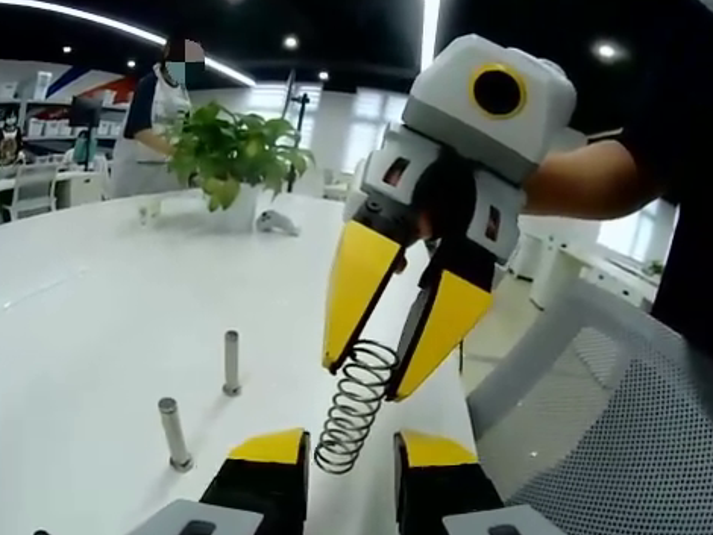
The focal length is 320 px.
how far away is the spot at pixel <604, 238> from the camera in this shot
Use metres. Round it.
3.52
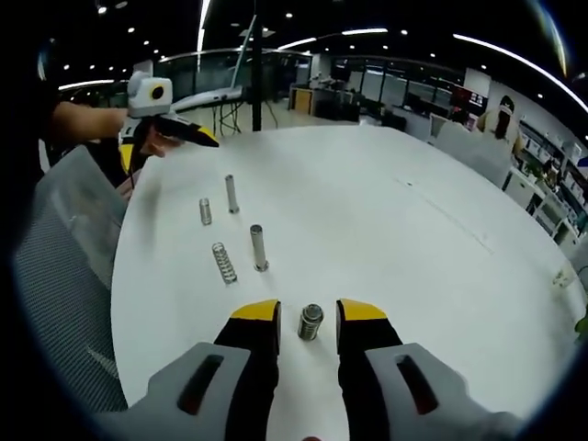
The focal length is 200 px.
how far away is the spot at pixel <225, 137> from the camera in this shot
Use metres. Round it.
0.59
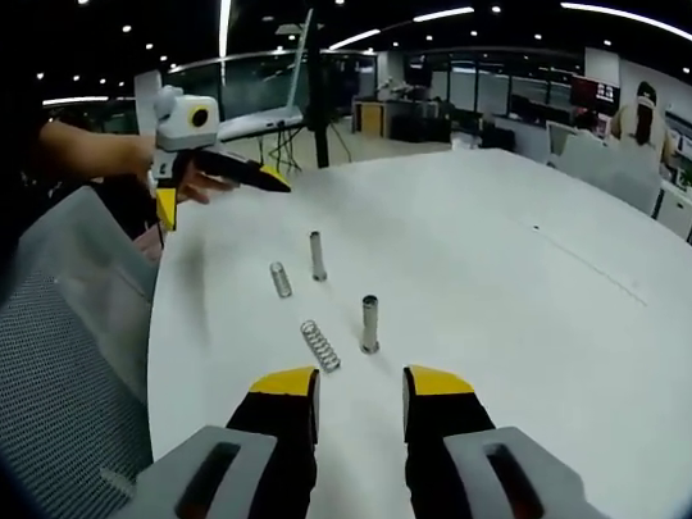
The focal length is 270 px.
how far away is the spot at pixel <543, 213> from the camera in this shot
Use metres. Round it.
0.45
